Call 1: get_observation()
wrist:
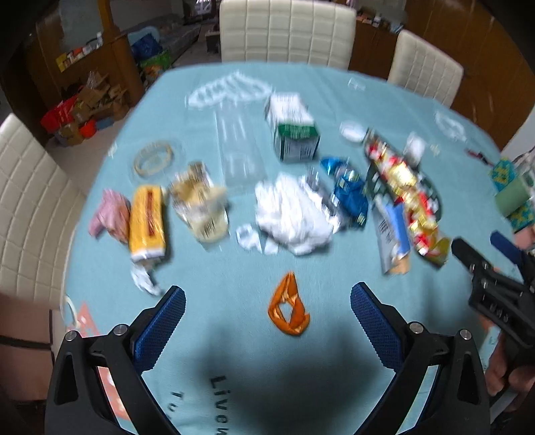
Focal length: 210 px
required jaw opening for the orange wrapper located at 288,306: 0.030 m
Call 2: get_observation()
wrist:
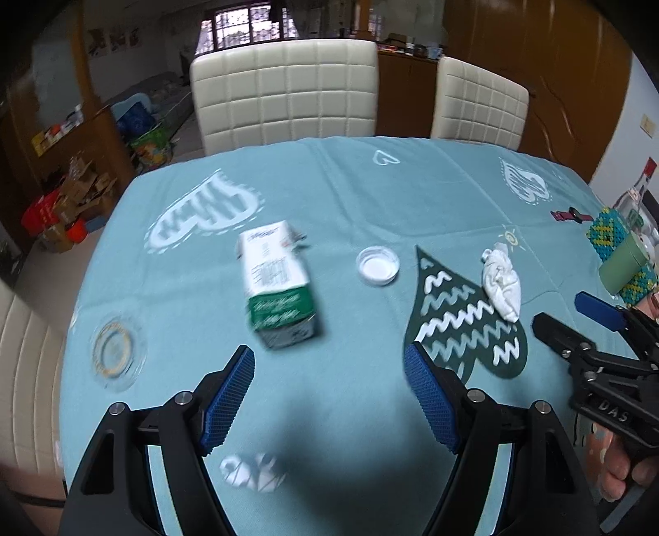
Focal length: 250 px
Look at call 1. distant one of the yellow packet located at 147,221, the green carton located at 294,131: the green carton
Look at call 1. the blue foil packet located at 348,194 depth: 0.178 m
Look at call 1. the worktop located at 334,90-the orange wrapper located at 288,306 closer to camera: the orange wrapper
